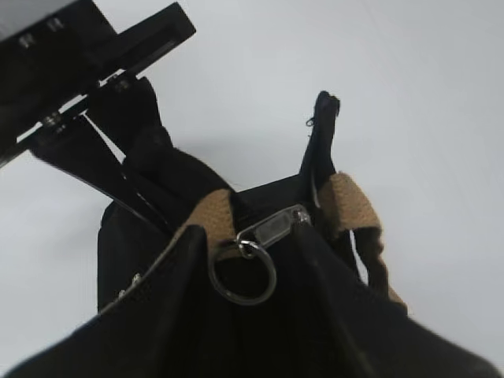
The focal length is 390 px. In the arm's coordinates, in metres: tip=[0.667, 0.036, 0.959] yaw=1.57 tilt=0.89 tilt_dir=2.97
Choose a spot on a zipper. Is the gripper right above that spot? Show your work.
Zipper: at (272, 228)
Spot straight below the gripper: (237, 269)
Error right in the picture ≈ 0.012 m
Error up in the picture ≈ 0.013 m
Picture right, in the arm's axes = (cos(yaw), sin(yaw)) = (cos(1.57), sin(1.57)) = (0.001, 1.000)
Picture up, in the arm's axes = (-sin(yaw), cos(yaw)) = (-1.000, 0.001)
Move = error right * picture right + error up * picture up = 0.012 * (0.001, 1.000) + 0.013 * (-1.000, 0.001) = (-0.013, 0.012) m
Goal = tip + move = (0.667, 0.036) + (-0.013, 0.012) = (0.654, 0.048) m
Length of the move = sqrt((-0.013)^2 + 0.012^2) = 0.018 m
Lined up (within 0.02 m)? 0.018 < 0.02, so yes
